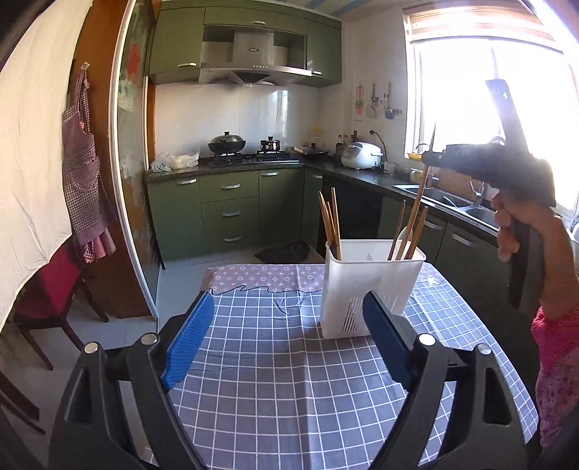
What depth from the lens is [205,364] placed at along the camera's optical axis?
28.1 cm

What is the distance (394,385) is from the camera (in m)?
0.245

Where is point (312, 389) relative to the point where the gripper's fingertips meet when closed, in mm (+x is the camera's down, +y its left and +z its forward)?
(176, -34, 124)

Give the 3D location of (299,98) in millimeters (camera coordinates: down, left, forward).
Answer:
(-1488, -129, 2052)

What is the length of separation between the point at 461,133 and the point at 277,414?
5.708ft

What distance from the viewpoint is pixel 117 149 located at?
75.7 cm

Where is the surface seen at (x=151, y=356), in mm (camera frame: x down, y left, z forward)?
(44, 50, 62)

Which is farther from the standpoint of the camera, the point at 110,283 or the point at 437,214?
the point at 110,283

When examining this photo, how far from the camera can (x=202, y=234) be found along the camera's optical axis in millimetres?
1714

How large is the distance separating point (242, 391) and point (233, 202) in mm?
1575

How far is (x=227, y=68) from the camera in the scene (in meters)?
1.308

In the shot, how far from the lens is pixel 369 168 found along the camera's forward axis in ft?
5.319

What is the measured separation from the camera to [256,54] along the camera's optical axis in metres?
1.438

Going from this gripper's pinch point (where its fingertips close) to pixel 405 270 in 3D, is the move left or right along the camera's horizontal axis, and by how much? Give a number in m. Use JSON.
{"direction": "right", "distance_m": 0.164}

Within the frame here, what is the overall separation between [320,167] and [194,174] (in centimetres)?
93.9

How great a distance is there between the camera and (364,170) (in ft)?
5.171

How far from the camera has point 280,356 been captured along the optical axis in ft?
1.011

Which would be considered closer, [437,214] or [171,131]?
[437,214]

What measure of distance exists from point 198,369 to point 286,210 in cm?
171.7

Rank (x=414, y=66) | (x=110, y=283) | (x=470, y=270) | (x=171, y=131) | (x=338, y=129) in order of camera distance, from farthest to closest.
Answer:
(x=338, y=129) > (x=171, y=131) > (x=414, y=66) > (x=110, y=283) > (x=470, y=270)

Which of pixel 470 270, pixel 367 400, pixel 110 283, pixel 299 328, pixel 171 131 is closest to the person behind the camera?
pixel 367 400

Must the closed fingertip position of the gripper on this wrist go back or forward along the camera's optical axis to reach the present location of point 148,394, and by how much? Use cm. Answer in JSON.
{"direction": "back", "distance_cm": 8.5}

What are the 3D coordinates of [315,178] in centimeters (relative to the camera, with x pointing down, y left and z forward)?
(-45.4, -22.0, 168.9)

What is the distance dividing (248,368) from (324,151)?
1.966m

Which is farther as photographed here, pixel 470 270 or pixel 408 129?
pixel 408 129

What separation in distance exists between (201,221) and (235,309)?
1408 millimetres

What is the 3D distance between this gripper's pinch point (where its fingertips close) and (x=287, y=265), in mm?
420
